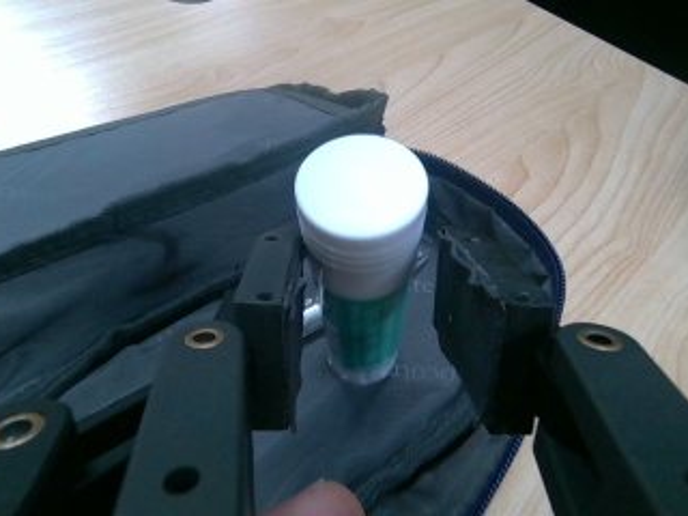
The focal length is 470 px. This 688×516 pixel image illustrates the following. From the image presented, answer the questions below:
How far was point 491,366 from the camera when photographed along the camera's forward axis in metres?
0.082

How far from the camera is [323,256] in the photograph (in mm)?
96

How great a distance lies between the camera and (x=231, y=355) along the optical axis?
0.069 metres

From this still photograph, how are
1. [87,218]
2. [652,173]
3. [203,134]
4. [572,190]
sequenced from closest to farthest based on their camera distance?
[87,218], [203,134], [572,190], [652,173]

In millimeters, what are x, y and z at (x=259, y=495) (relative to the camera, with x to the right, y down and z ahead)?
(-25, 69, 134)

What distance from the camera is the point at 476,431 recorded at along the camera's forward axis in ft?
0.516

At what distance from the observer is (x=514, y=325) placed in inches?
3.08

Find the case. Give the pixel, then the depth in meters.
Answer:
[84, 205], 0.144 meters

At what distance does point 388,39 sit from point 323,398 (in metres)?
0.274

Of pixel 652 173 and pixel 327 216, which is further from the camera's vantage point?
pixel 652 173

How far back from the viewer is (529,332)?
0.078 metres

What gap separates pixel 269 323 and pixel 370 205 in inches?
1.21

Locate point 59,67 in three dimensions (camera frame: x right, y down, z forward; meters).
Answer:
(-0.161, -0.107, 0.255)

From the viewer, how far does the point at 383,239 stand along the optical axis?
89 millimetres

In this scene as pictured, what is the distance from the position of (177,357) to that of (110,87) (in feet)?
0.781

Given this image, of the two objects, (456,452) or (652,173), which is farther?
(652,173)

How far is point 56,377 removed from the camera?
0.473ft

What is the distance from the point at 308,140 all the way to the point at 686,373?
18.9 centimetres
